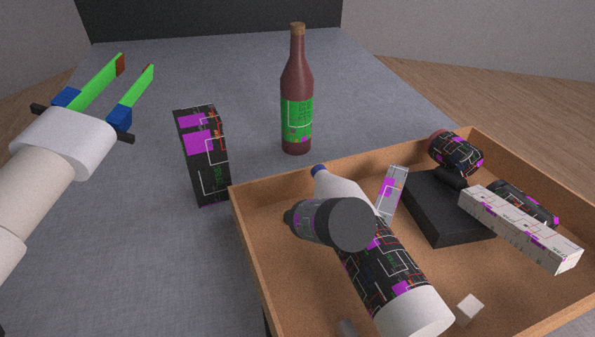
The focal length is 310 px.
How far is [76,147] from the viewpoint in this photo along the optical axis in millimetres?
267

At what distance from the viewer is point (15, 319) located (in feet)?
1.54

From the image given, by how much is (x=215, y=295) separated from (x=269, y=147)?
0.41 metres

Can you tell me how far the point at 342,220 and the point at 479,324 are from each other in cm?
31.1

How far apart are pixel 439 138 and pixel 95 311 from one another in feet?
2.27

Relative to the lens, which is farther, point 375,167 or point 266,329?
point 375,167

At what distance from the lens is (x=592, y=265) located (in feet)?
1.81

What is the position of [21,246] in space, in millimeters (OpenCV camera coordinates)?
(-191, 54, 218)

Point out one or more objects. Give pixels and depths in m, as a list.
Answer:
- jar (454,152): 0.625 m
- box (520,229): 0.485 m
- bottle (296,96): 0.686 m

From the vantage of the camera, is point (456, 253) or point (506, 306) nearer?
point (506, 306)

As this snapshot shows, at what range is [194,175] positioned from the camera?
592 millimetres

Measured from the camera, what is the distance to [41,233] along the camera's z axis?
0.59 m

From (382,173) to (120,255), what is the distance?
56.0 cm

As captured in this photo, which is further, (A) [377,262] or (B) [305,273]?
(B) [305,273]

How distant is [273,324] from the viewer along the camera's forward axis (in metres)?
0.40

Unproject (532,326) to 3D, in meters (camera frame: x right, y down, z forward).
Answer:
(0.297, 0.199, 0.396)

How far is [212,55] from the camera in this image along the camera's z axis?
4.286ft

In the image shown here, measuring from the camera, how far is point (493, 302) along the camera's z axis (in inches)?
19.49
